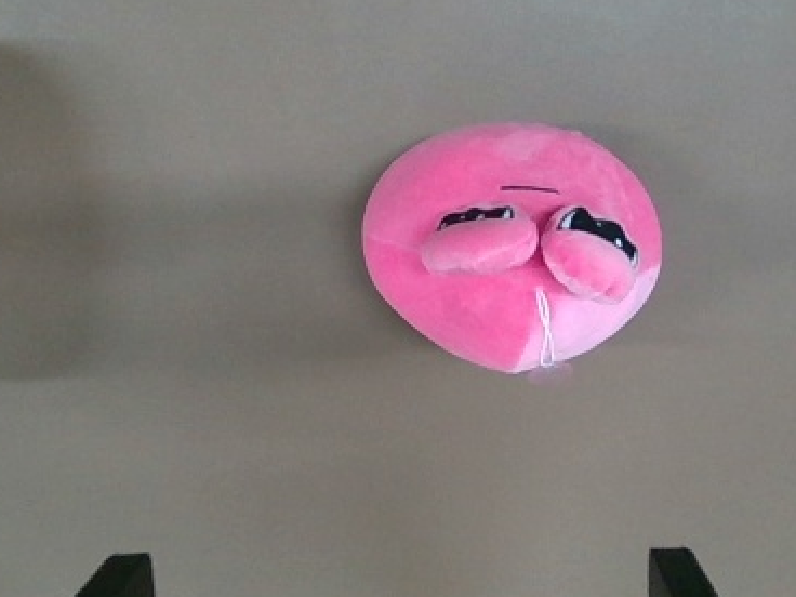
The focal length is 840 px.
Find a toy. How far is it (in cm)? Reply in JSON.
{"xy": [511, 241], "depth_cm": 42.7}
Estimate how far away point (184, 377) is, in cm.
64.7
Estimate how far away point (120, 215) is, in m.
0.62
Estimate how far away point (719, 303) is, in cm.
61.5
